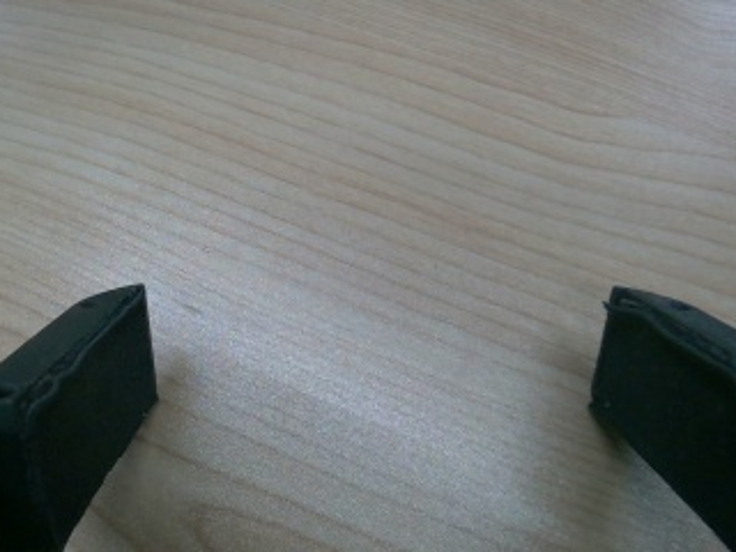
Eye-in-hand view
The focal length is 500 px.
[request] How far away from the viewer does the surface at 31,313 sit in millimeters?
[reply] 103
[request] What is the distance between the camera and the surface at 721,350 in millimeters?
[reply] 69
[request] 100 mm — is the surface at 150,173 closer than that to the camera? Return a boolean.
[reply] false
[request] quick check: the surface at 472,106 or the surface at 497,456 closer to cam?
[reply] surface at 497,456
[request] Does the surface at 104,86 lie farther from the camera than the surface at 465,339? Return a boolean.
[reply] true
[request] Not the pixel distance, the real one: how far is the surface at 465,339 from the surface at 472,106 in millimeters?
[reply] 68
